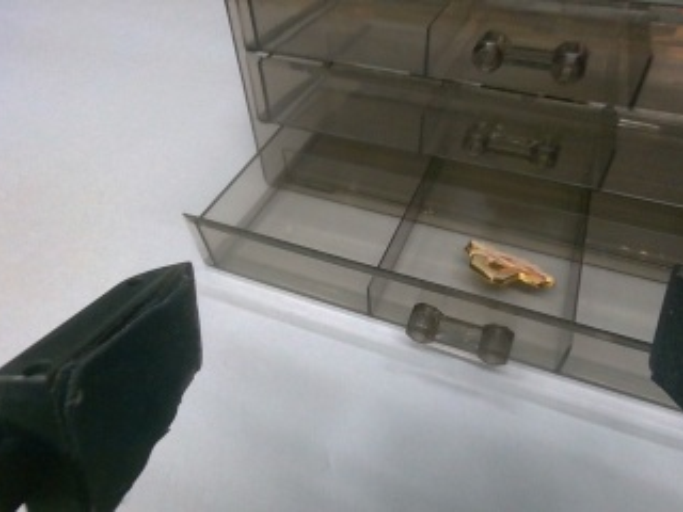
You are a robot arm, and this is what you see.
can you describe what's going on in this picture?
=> a smoky see-through drawer unit sits on a plain white surface with its lowest visible drawer pulled open. a shiny gold-coloured object lies in the drawer's middle section. dark gripper fingers poke in from the left and right edges.
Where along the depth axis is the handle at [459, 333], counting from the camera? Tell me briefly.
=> The estimated depth of the handle at [459, 333] from the camera is 15.4 cm.
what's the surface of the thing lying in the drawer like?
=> it's shiny and uneven, with creases or folds that catch the light.
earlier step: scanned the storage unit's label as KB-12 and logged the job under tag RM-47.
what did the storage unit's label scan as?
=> the label scanned as KB-12.
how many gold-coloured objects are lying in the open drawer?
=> just one
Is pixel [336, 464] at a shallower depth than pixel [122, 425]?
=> no
